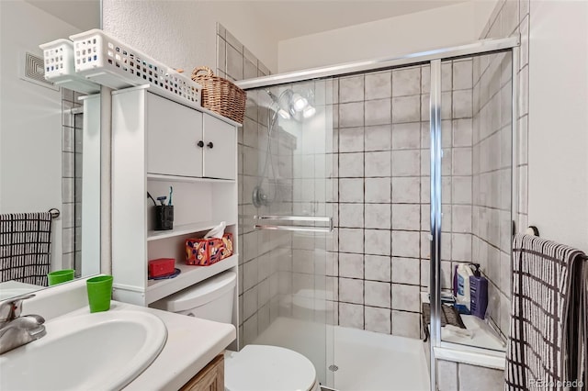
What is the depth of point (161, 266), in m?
1.10
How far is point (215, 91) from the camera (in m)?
1.33
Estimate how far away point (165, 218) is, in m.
1.16
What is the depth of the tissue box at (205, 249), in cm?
133.4
